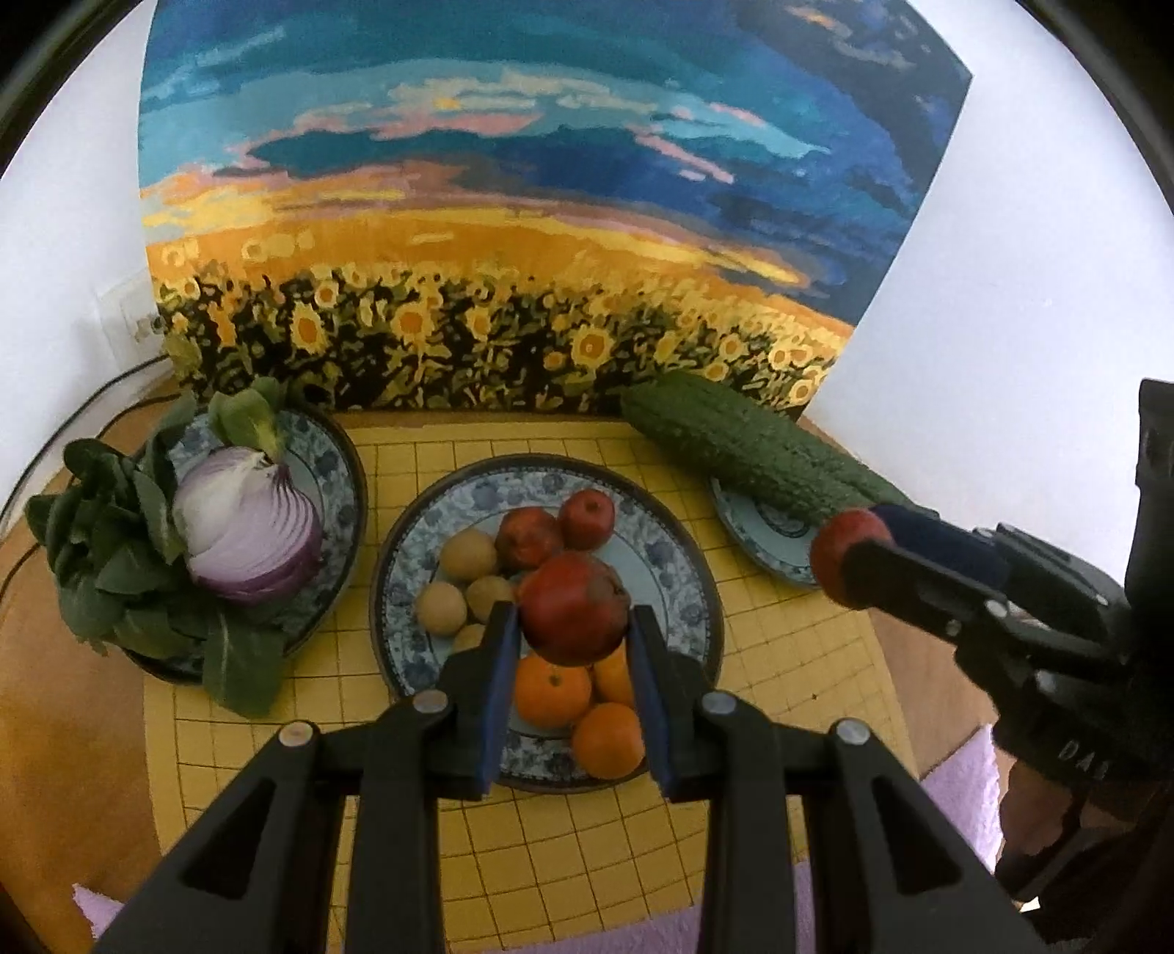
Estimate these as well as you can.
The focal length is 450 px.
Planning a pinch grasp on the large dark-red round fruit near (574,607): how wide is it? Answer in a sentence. The large dark-red round fruit near (574,607) is roughly 3 centimeters across.
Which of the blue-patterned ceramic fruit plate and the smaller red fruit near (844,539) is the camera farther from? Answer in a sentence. In this photo, of the blue-patterned ceramic fruit plate and the smaller red fruit near (844,539), the more distant one is the blue-patterned ceramic fruit plate.
